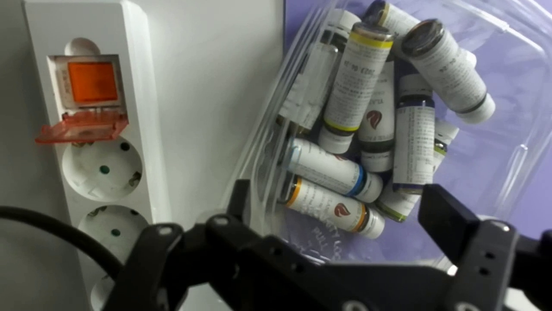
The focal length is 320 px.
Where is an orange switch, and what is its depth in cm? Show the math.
Location: (91, 74)
Edges: (71, 83), (114, 78)
Size in pixels = √((114 - 71)² + (83 - 78)²) = 43 px
Real size ≈ 2.1 cm
Distance = focal length · real size / size in pixels = 320 · 2.1 / 43 = 15.6 cm
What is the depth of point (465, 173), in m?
0.245
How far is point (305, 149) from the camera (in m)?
0.203
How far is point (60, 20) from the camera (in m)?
0.150
